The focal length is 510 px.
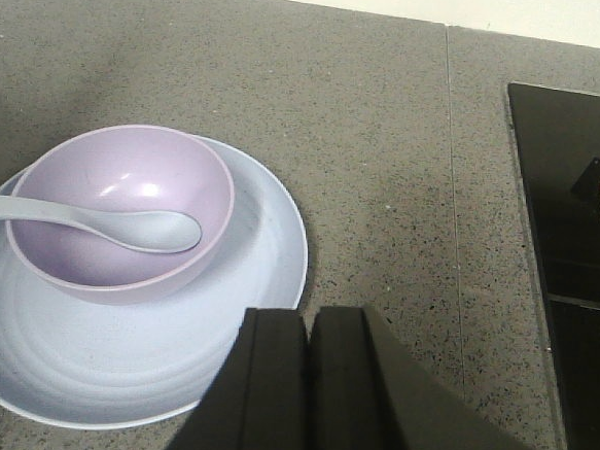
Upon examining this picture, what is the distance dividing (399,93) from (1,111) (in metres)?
0.366

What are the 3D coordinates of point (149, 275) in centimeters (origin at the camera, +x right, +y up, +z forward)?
(-10.2, -3.4, 34.9)

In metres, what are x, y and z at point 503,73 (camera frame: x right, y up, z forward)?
(0.218, 0.162, 0.540)

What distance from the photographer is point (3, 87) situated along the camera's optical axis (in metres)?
0.468

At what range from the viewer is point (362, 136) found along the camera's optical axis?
46.3 centimetres

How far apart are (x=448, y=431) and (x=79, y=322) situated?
0.304 m

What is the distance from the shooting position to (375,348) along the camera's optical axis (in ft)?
0.311

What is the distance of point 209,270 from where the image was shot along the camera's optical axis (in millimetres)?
358

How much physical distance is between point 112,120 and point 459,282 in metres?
0.322

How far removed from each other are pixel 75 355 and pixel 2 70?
1.032 ft

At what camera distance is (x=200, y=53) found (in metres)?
0.522

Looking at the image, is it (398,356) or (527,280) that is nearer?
(398,356)

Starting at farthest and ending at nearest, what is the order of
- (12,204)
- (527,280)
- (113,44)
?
1. (113,44)
2. (527,280)
3. (12,204)

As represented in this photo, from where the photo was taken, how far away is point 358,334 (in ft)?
0.343

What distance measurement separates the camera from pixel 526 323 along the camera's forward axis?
35.9 centimetres

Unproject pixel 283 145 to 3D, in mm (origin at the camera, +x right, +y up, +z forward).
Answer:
(-15, 70, 447)

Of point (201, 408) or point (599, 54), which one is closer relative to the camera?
point (201, 408)

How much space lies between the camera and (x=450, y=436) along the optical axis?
70mm

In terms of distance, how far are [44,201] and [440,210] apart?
0.293 m

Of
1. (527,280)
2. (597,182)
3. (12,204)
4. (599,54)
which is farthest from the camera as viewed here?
(599,54)

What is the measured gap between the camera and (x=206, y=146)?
1.150 feet

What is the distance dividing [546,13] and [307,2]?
27.2 cm
